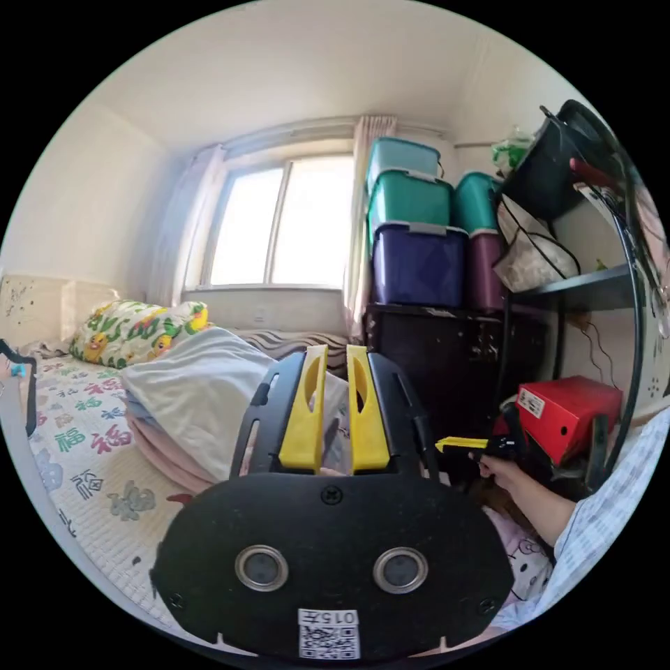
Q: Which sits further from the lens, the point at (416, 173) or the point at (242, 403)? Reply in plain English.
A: The point at (416, 173) is farther.
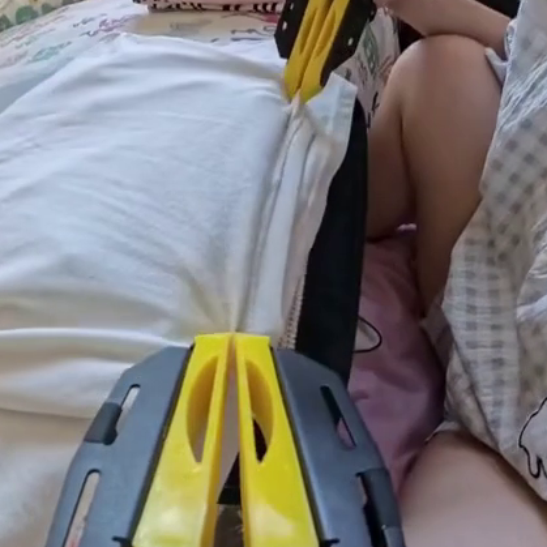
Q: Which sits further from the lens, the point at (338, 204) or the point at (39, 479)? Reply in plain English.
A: The point at (338, 204) is farther.
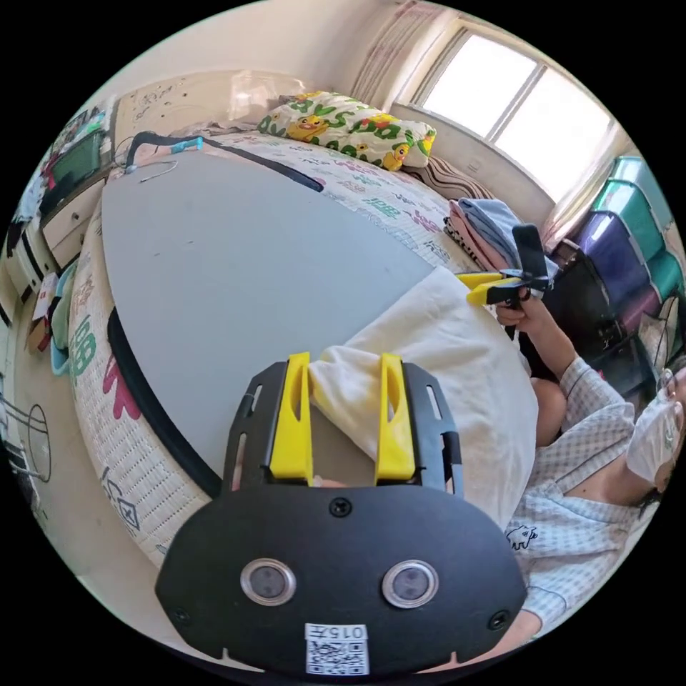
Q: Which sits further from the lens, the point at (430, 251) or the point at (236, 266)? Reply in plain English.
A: The point at (430, 251) is farther.
